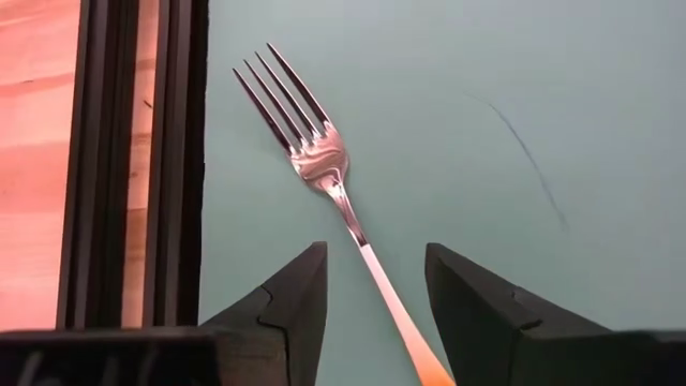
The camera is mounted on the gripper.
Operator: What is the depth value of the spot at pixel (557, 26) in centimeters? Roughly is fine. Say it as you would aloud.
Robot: fourteen centimetres
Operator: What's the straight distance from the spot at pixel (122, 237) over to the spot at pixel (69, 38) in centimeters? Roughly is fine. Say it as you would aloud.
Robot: thirteen centimetres
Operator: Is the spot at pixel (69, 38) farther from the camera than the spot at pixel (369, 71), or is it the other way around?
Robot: the spot at pixel (69, 38)
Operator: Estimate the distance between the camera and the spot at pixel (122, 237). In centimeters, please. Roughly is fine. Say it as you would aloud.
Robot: seventeen centimetres
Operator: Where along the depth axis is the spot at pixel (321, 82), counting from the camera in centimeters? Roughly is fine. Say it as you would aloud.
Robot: sixteen centimetres
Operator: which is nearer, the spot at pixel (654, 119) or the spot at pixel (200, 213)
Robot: the spot at pixel (654, 119)
